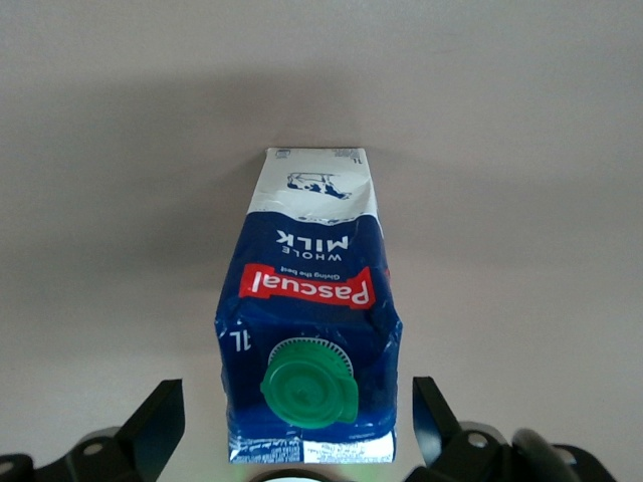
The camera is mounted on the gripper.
Input: With the gripper opened to 0.02 meters, will the green cap at (308, 384) fit between the fingers? Yes or no?
Output: no
